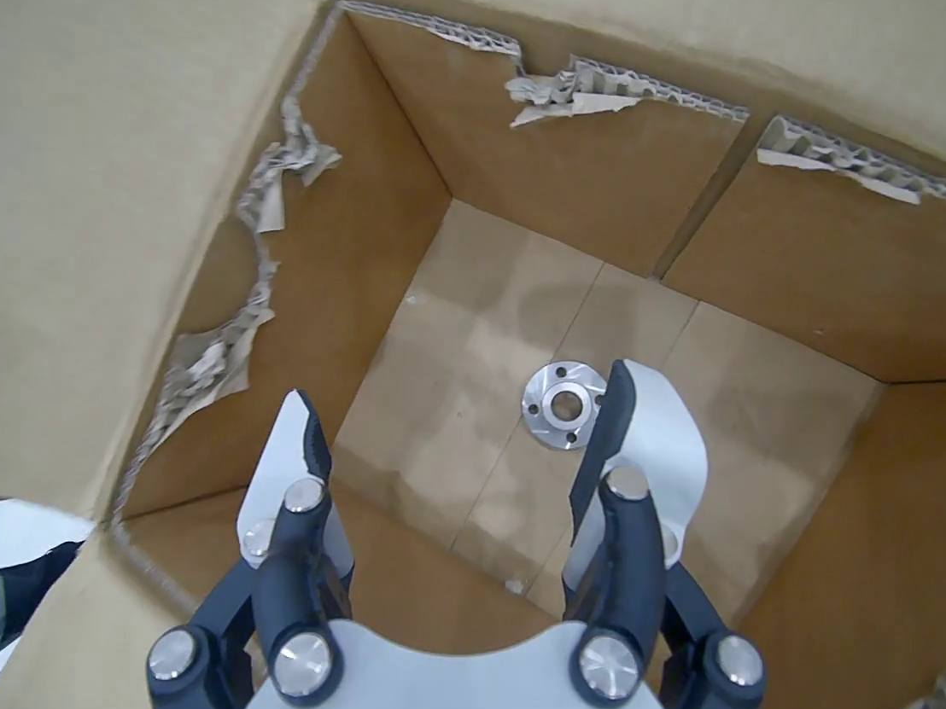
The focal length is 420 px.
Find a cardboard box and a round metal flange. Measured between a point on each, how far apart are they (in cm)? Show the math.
Cardboard box: pixel (122, 70), depth ≈ 12.0 cm
Round metal flange: pixel (563, 395), depth ≈ 26.4 cm
Difference across the image ≈ 20.2 cm
Depth difference = 26.4 - 12.0 = 14.4 cm
Distance = sqrt(difference across the image^2 + depth difference^2) = sqrt(20.2^2 + 14.4^2) = 24.8 cm
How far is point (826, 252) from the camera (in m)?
0.144
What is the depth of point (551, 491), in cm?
26.7
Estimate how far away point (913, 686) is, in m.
0.134
